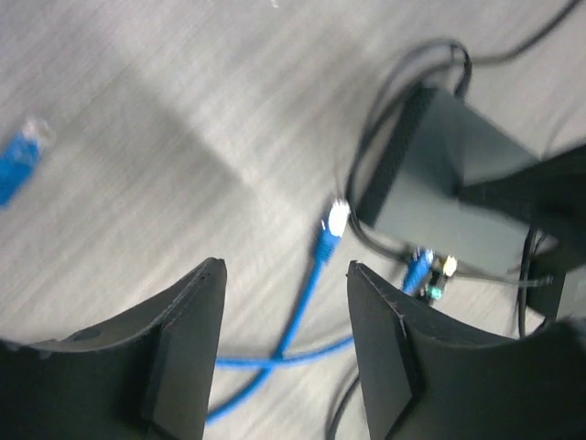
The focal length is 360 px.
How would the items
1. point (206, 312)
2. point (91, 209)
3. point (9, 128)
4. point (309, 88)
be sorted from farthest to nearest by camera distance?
point (309, 88), point (91, 209), point (9, 128), point (206, 312)

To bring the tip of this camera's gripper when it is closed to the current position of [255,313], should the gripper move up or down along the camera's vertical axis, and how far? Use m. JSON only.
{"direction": "down", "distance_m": 0.045}

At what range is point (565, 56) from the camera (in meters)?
0.288

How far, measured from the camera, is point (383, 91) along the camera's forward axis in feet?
0.762

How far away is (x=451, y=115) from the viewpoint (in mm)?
229

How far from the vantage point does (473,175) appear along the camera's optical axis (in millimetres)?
254

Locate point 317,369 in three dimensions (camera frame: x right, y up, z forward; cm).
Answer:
(1.9, -12.0, 29.1)

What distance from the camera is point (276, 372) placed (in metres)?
0.274

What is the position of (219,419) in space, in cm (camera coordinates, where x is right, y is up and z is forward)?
(-5.6, -14.7, 26.7)

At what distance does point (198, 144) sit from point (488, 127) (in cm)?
19.4

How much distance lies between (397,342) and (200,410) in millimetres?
66

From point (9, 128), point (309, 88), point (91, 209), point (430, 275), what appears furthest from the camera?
point (430, 275)

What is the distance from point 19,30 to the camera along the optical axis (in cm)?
15.3

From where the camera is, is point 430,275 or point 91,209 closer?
point 91,209

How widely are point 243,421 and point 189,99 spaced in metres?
0.236

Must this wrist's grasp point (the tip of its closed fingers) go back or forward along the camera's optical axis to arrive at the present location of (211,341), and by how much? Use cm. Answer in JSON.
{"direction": "back", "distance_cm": 2.8}

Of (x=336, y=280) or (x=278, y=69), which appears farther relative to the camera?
(x=336, y=280)

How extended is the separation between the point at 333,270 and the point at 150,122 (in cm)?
15.7

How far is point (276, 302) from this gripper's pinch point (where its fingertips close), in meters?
0.111

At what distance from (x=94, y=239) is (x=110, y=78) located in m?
0.083

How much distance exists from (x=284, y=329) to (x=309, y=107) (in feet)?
0.510

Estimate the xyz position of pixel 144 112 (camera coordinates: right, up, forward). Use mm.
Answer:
(-76, 56, 182)

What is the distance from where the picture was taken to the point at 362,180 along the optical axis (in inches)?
9.77

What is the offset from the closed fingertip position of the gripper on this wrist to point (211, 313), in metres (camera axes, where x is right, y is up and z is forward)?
(-0.025, -0.013, -0.027)

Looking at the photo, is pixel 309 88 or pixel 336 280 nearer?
pixel 309 88

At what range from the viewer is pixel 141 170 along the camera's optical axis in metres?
0.190

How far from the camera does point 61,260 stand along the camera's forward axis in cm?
18.8
